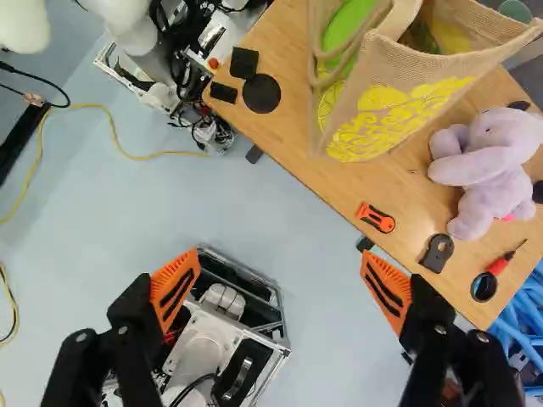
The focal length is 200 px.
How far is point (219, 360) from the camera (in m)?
0.665
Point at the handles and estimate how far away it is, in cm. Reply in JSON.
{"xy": [382, 30], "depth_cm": 20.4}
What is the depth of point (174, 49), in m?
0.692
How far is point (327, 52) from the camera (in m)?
0.411
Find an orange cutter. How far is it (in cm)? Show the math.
Position in the image: (375, 219)
Endpoints: (358, 209), (393, 228)
Apparent size = sqrt((393 - 358)^2 + (228 - 209)^2) = 40 px
Physical size ≈ 11.0 cm
Depth = focal length * physical size / apparent size = 200 * 11.0 / 40 = 55.0 cm
